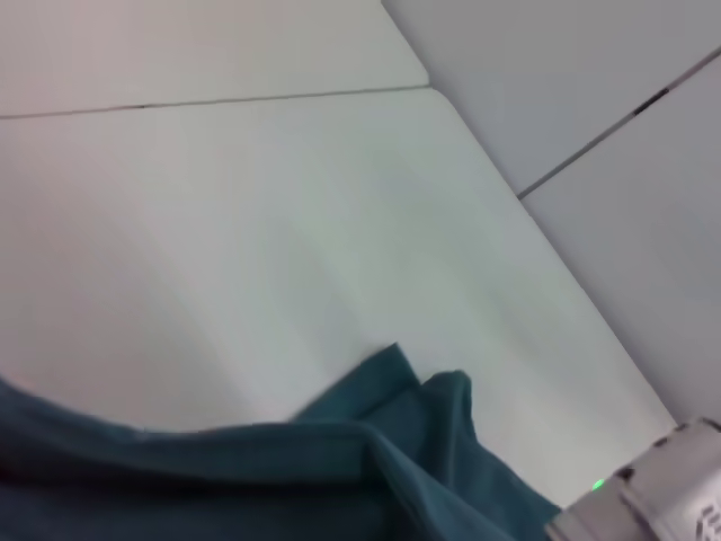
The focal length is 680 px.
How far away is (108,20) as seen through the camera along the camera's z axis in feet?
1.719

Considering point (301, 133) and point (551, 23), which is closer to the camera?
point (301, 133)

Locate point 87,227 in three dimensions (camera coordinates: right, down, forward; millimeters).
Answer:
(-160, -29, 415)

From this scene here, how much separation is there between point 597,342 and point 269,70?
0.465 metres

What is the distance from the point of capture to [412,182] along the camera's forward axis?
0.700 metres

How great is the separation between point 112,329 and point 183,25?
1.013 ft

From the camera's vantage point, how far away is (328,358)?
0.489m

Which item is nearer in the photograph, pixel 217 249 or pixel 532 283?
pixel 217 249

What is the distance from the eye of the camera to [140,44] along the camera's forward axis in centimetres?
53.4

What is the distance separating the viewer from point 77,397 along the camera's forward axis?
14.09 inches

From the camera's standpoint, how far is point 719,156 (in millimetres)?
708

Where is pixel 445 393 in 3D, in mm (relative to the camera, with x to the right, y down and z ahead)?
(70, 91, 522)

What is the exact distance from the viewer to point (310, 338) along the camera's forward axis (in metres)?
0.488

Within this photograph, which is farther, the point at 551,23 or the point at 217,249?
the point at 551,23

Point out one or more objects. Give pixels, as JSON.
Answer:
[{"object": "small green light", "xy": [599, 485]}]

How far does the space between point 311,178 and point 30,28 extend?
0.767 ft

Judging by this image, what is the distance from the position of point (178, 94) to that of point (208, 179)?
0.080 m

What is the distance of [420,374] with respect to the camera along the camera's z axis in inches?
21.59
